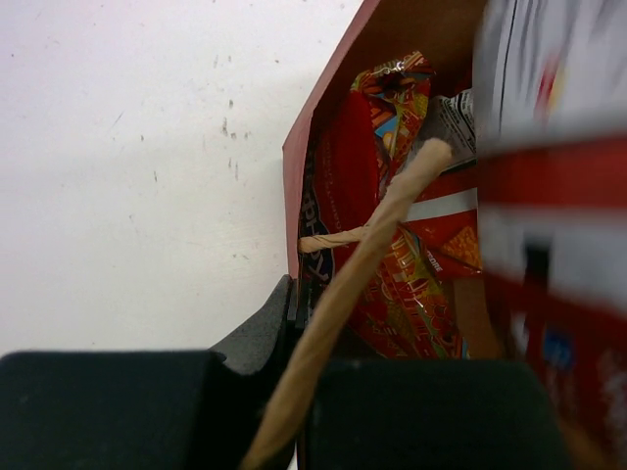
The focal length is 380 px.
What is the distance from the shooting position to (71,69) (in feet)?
1.453

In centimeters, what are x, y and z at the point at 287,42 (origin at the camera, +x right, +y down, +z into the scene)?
(-3.7, -22.3, 43.3)

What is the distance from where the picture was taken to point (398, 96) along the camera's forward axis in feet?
0.664

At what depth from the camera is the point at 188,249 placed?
40.9cm

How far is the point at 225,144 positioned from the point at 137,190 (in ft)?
0.361

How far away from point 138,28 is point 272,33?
0.526 ft

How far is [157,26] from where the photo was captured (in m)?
0.444

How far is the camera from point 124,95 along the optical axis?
0.435 meters

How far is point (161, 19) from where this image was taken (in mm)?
445

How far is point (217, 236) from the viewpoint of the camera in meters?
0.409

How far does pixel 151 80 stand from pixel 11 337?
12.66 inches

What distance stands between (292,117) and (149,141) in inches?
6.43

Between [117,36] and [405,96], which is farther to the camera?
[117,36]

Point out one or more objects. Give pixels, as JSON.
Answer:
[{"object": "twisted handle", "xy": [364, 269]}]

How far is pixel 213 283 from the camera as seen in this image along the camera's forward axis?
403 mm

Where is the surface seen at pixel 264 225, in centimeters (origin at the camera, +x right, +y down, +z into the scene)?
(-6.0, -1.3, 40.8)

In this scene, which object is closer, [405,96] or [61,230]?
[405,96]
